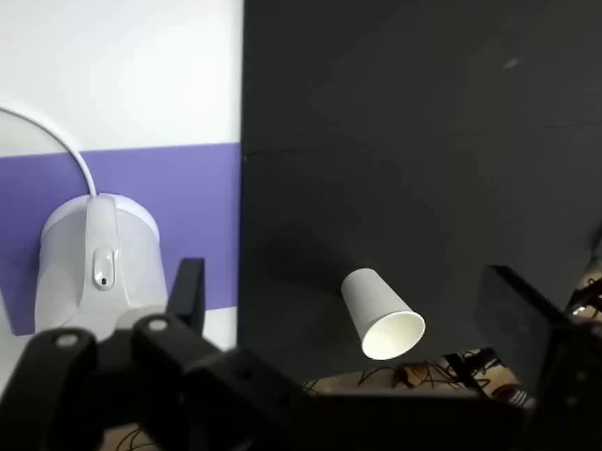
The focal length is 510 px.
### From this vantage point, how far off is the white paper cup near 376,303?
approx. 68.7 centimeters

### Depth to the spot at pixel 103,134, please.
approx. 52.2 centimeters

### Between the spot at pixel 59,398 and the spot at pixel 303,146, what's closest to the camera?
the spot at pixel 59,398

### Looking at this photo, is the spot at pixel 57,107 or the spot at pixel 350,223 farther from where the picture was taken?
the spot at pixel 350,223

### Depth reading at the spot at pixel 243,378?
approx. 9.0 centimeters

### Is the spot at pixel 447,235 less than 53 centimeters away from where the picture was taken? Return a boolean.
false

